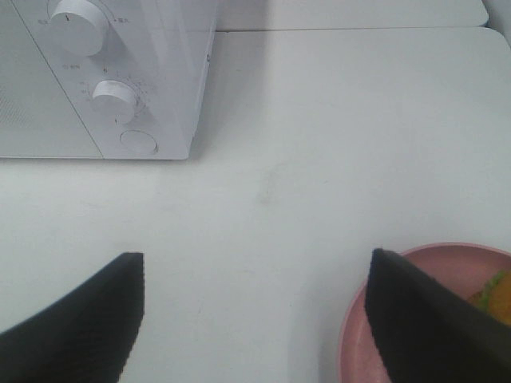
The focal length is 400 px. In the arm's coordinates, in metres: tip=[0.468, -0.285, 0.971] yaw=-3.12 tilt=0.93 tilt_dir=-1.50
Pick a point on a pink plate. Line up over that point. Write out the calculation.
Pink plate: pixel (460, 262)
Where the gripper would land: (266, 371)
Gap right in the picture ≈ 0.167 m
Gap up in the picture ≈ 0.081 m
Picture right, in the arm's axes = (cos(yaw), sin(yaw)) = (cos(-3.12), sin(-3.12)) = (-1.000, -0.022)
Picture up, in the arm's axes = (-sin(yaw), cos(yaw)) = (0.022, -1.000)
Move = gap right × picture right + gap up × picture up = 0.167 × (-1.000, -0.022) + 0.081 × (0.022, -1.000) = (-0.165, -0.085) m
New position = tip + move = (0.468, -0.285) + (-0.165, -0.085) = (0.303, -0.370) m
Distance to move = √((-0.165)² + (-0.085)²) = 0.186 m
Lined up already (within 0.02 m)? 0.186 ≥ 0.02, so no
